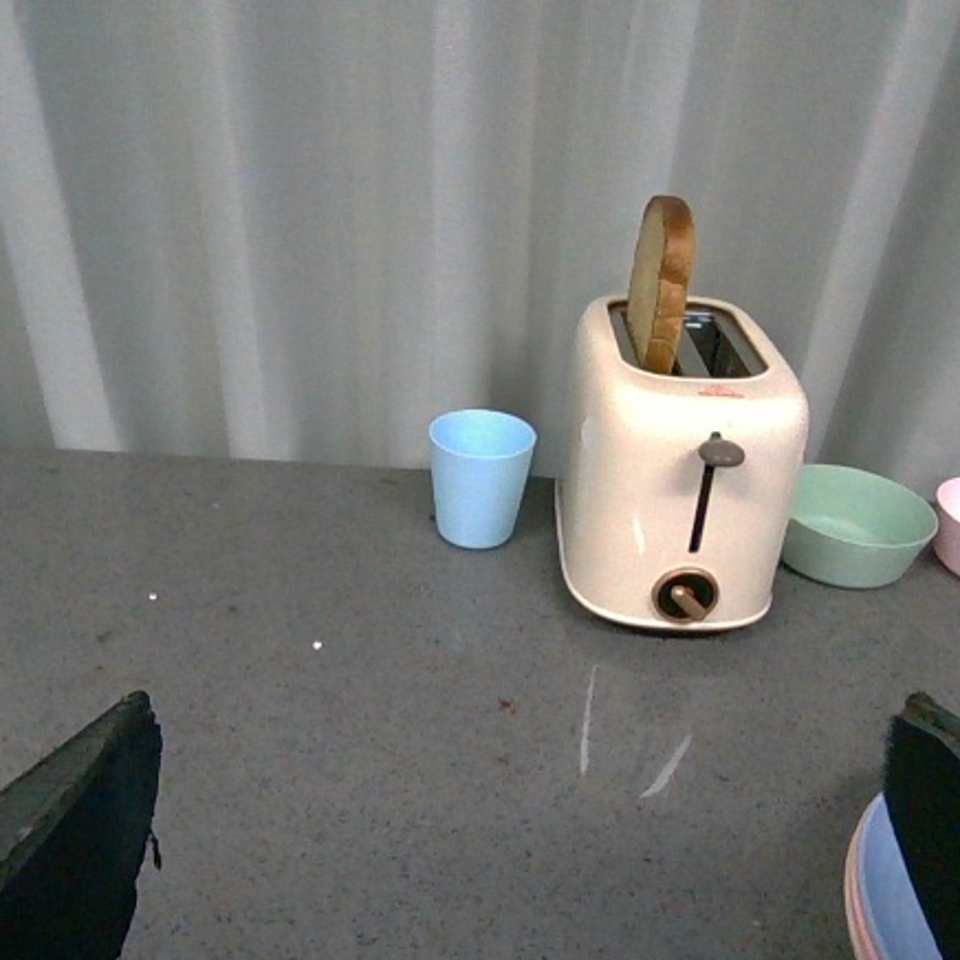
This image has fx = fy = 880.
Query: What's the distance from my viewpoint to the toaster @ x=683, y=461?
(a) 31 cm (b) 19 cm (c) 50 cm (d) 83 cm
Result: c
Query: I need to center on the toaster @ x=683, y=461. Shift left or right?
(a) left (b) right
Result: b
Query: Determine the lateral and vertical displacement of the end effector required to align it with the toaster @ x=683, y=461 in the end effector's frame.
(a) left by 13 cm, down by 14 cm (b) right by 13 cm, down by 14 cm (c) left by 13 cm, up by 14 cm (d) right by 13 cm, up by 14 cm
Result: b
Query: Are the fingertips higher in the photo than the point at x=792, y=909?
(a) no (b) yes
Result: b
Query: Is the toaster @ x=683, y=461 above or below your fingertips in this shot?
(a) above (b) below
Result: a
